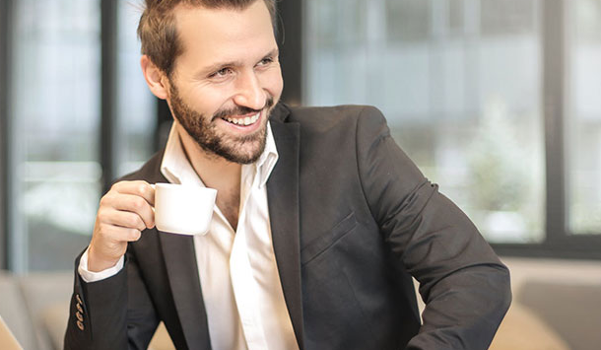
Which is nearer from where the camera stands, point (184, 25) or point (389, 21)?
point (184, 25)

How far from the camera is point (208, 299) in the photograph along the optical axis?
171 cm

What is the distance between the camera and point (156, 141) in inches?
219

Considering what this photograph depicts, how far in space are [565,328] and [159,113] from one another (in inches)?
110

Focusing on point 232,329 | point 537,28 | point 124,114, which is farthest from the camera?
point 124,114

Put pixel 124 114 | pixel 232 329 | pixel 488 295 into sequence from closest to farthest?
pixel 488 295 < pixel 232 329 < pixel 124 114

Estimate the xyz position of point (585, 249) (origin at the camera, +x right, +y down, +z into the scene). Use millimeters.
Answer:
(1282, 338, 4309)

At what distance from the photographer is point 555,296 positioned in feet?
12.5

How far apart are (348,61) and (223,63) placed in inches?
136

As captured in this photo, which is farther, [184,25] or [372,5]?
[372,5]

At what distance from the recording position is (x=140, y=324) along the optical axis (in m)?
1.72

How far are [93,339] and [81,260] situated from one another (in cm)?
13

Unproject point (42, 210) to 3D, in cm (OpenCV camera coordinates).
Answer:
(-146, 20, 525)

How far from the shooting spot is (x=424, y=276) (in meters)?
1.50

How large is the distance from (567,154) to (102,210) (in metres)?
3.28

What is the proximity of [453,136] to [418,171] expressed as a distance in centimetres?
313

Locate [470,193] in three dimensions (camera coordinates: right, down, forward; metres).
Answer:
(0.83, 0.09, 4.65)

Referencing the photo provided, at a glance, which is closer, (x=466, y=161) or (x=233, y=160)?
(x=233, y=160)

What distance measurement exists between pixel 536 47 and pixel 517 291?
47.0 inches

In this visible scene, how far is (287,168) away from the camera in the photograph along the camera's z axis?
65.3 inches

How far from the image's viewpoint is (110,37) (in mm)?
5538

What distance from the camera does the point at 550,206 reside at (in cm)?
438

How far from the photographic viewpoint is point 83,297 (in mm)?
1544
